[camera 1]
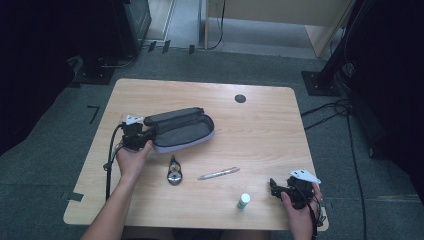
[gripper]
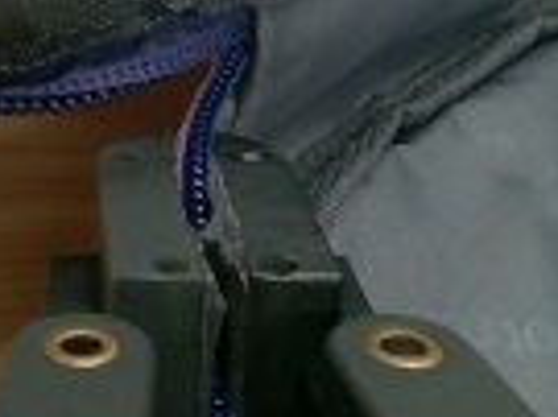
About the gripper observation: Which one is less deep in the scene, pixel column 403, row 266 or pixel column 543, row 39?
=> Pixel column 403, row 266.
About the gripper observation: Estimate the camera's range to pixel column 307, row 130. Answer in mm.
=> Around 194 millimetres.
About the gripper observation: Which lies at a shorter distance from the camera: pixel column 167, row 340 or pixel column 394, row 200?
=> Pixel column 167, row 340.
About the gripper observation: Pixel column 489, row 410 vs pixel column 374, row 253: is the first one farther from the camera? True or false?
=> False.
